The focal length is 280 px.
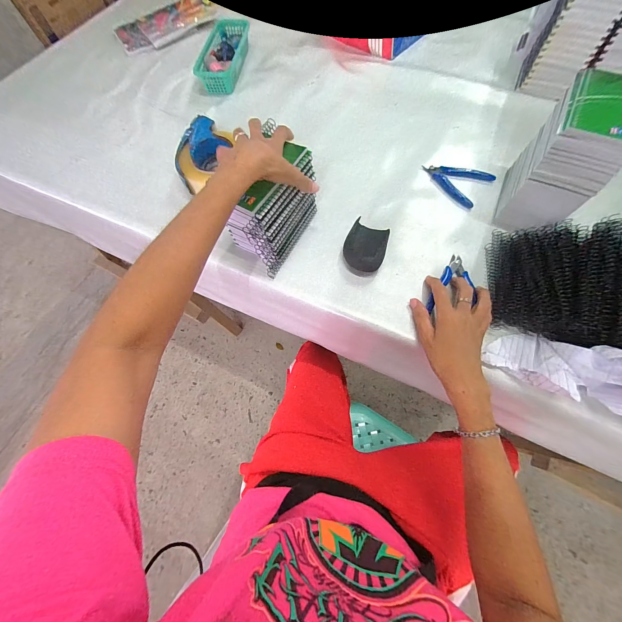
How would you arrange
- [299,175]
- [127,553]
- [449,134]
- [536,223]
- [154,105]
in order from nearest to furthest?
[127,553] < [299,175] < [536,223] < [449,134] < [154,105]

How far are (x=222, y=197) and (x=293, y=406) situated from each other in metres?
0.429

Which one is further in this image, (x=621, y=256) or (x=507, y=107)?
(x=507, y=107)

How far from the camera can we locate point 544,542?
2.977ft

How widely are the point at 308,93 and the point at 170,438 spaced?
119.6 cm

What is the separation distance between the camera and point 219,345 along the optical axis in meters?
1.225

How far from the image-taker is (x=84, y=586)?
0.444ft

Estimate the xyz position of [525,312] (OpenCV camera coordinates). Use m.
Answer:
(0.286, 0.002, 0.373)

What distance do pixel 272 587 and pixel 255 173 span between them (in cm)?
37.0

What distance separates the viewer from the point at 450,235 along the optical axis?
1.518ft

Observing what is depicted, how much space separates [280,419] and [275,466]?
92 millimetres

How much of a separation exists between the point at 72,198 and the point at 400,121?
2.139 ft

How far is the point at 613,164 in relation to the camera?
0.326 meters

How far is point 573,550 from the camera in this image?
0.875 meters

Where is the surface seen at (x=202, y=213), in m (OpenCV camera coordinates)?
(-0.104, -0.094, 0.268)

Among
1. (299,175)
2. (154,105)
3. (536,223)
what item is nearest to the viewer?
(299,175)

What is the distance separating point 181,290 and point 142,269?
38 millimetres

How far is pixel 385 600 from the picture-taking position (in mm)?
244

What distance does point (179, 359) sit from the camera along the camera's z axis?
1.202 metres

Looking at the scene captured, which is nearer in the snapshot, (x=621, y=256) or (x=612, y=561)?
(x=621, y=256)

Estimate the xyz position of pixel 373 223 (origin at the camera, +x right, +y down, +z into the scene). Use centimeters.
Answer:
(10.8, -15.0, 48.0)

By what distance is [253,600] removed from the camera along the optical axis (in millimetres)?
200
